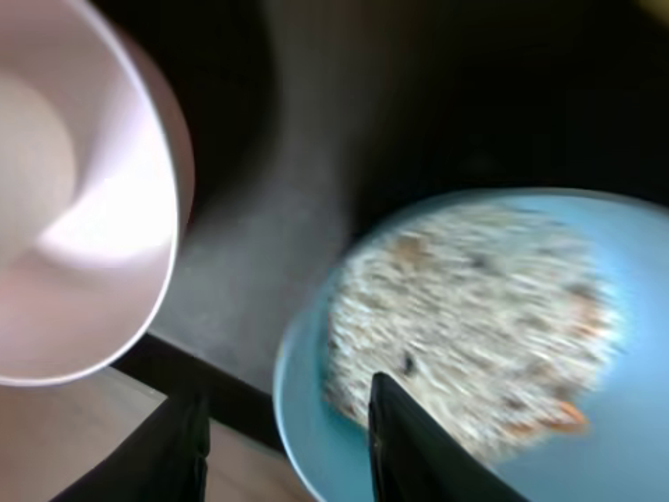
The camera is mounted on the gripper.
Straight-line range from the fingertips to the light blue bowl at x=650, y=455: 13.6 cm.
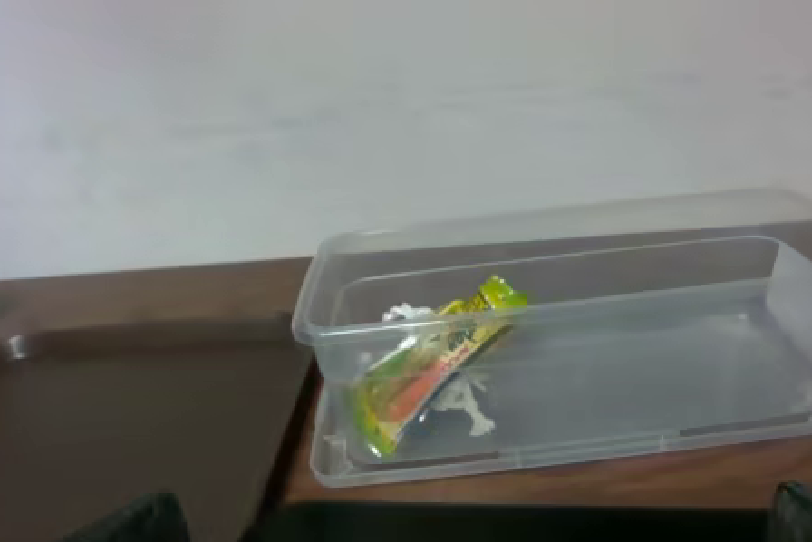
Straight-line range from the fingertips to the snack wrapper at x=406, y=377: 24.1 cm.
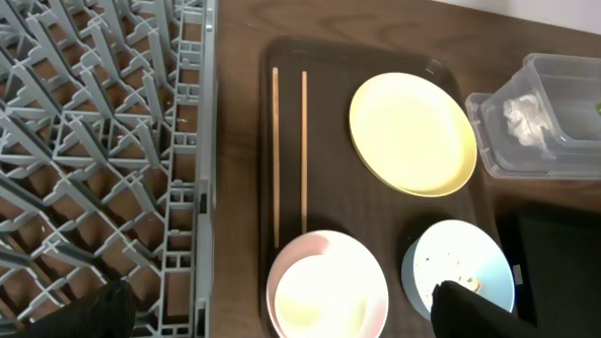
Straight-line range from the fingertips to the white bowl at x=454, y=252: 37.3 cm.
